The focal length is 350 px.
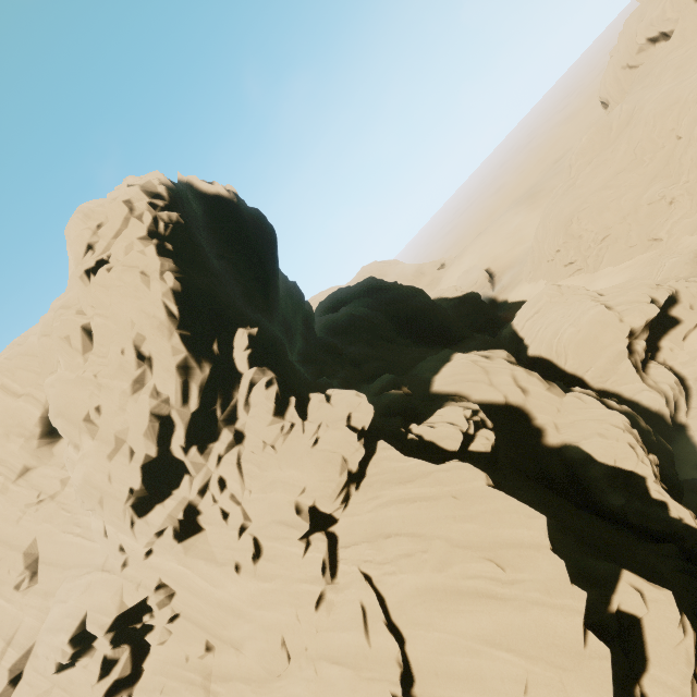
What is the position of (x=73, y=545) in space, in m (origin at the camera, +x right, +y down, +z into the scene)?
(-14.93, 10.67, 18.92)

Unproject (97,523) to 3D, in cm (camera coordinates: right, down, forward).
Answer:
(-1198, 834, 1662)

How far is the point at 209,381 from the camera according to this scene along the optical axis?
1712cm

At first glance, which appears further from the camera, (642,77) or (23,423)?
(642,77)

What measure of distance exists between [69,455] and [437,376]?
73.5ft

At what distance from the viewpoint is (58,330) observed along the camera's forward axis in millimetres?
17391

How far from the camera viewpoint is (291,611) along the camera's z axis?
1403 cm

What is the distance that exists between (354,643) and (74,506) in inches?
697

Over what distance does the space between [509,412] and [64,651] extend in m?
26.1

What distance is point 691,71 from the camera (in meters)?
44.2

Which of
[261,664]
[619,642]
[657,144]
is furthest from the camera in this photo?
[657,144]

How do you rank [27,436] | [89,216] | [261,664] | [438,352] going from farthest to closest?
[438,352]
[27,436]
[89,216]
[261,664]

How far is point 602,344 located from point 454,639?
2664 centimetres

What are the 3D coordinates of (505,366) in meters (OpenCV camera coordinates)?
(11.54, 1.32, 25.56)

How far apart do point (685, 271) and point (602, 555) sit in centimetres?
4185

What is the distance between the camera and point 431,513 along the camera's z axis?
13898 millimetres

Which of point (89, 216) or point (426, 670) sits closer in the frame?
point (426, 670)

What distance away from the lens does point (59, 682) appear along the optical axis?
1647cm

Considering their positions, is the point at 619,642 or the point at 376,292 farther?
the point at 376,292

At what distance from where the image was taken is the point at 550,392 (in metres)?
24.2

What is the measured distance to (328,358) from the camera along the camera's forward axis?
103ft

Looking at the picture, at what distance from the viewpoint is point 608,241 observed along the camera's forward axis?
49969 mm

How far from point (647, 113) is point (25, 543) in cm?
7440
